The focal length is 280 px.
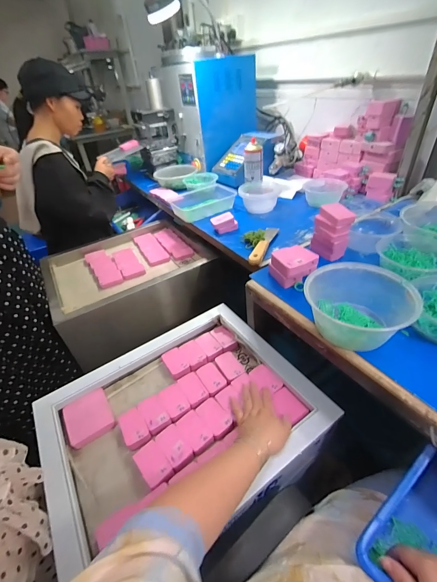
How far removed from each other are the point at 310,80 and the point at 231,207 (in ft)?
1.996

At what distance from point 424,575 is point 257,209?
0.838 metres

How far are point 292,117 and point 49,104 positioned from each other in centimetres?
92.1

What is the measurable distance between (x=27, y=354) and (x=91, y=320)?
213 millimetres

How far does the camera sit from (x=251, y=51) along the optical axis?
1.170 m

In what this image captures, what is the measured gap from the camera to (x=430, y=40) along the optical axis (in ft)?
2.273

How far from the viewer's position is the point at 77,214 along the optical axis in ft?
3.446

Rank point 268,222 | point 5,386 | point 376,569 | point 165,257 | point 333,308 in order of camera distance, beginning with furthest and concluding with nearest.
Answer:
point 165,257 → point 268,222 → point 5,386 → point 333,308 → point 376,569

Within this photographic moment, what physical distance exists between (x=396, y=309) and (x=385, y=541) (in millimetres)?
333

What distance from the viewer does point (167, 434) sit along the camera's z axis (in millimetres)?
539

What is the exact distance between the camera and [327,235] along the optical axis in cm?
61.9

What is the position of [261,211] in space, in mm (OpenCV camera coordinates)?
(140, -259, 906)

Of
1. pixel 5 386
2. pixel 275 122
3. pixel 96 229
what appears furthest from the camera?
pixel 275 122

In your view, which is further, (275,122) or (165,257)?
(275,122)

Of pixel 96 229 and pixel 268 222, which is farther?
pixel 96 229

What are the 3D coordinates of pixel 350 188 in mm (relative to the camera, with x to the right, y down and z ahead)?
(440, -343, 930)

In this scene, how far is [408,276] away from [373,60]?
29.80 inches

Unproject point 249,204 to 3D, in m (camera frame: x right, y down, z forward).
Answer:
(0.101, -0.283, 0.910)

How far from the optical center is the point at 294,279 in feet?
1.906

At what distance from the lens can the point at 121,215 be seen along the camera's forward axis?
1.338m

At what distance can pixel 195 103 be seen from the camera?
104.2cm

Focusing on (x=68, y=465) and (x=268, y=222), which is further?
(x=268, y=222)

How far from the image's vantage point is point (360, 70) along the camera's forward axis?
898mm
